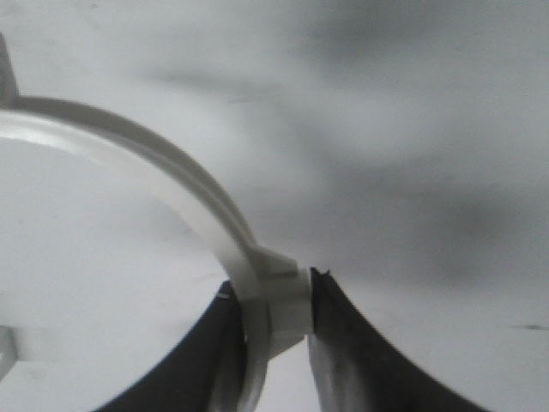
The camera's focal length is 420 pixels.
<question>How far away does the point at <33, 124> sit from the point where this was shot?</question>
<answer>Around 3.9 inches.</answer>
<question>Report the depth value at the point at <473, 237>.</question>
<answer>Around 7.3 inches.</answer>
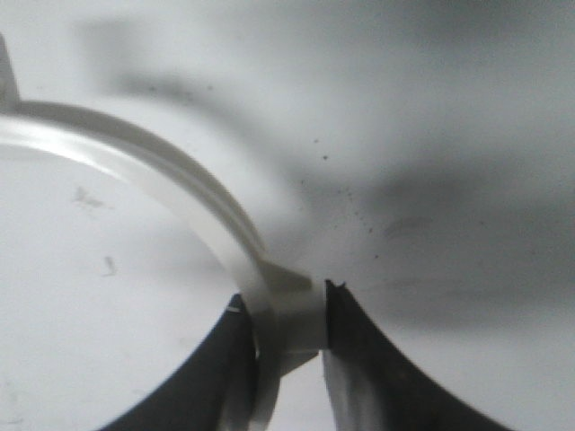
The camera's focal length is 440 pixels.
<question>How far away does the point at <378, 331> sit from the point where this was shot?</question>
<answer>Around 3.6 inches.</answer>
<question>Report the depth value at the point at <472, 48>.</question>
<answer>Around 5.1 inches.</answer>
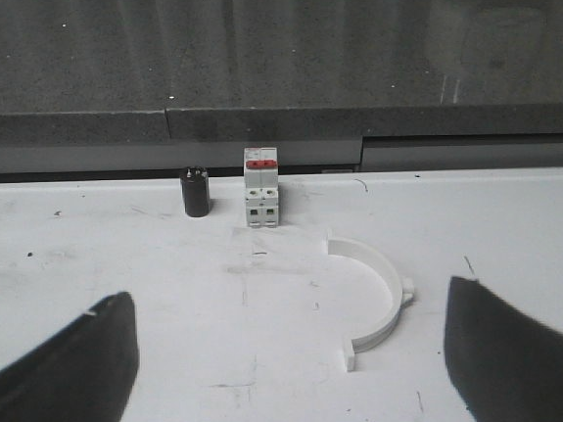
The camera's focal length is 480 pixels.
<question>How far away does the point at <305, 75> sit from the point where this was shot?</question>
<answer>Around 23.0 inches.</answer>
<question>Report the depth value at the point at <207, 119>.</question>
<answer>Around 20.9 inches.</answer>
